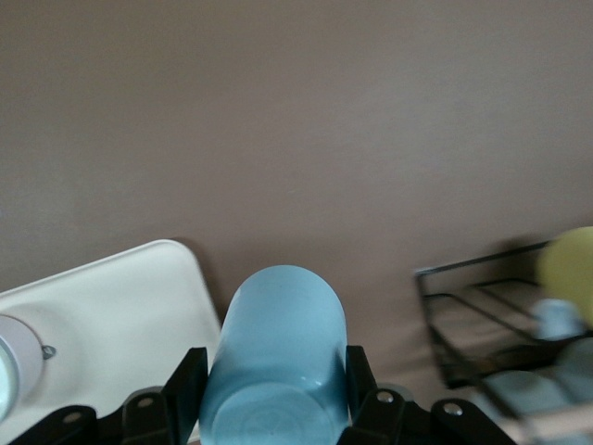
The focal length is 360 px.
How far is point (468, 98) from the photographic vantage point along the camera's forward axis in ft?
1.190

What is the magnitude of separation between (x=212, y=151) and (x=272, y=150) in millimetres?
62

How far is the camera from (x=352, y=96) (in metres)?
0.364

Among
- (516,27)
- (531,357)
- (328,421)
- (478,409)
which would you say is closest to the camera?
(478,409)

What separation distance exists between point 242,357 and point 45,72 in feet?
1.289

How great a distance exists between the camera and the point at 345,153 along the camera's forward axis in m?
0.370

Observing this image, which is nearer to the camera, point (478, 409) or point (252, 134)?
point (478, 409)

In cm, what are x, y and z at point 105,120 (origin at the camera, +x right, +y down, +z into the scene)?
(-20.2, -11.0, 37.0)

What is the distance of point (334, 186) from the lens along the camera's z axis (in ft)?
1.223

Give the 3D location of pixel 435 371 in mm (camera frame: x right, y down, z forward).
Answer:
(148, 157, 388)

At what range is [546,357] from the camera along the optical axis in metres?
0.380

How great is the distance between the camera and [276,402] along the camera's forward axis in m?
0.125

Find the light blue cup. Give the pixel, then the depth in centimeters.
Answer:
(277, 348), 13.7 centimeters

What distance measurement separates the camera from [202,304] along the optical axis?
1.260 ft

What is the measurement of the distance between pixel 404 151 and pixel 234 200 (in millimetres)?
182

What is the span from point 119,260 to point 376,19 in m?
0.363

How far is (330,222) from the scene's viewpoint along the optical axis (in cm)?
37.6

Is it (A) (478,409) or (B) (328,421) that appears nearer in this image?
(A) (478,409)
